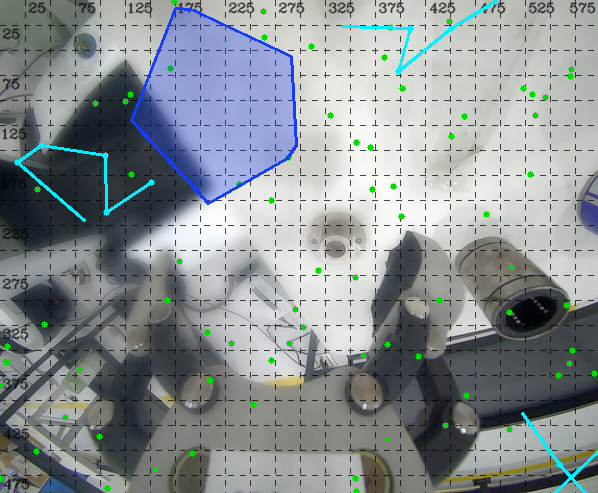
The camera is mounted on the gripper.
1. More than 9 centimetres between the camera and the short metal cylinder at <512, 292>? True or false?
True
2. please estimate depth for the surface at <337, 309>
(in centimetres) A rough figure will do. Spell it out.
Twenty-seven centimetres
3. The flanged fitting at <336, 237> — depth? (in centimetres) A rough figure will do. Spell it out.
Twenty centimetres
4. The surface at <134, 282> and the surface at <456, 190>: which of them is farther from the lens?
The surface at <134, 282>
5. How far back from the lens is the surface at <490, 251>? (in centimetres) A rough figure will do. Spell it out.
Seventeen centimetres
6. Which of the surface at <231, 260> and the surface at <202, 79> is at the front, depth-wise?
The surface at <202, 79>
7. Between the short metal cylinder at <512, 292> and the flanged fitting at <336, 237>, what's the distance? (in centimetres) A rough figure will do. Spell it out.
Thirteen centimetres
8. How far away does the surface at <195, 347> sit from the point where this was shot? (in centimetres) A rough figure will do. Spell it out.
Eight centimetres
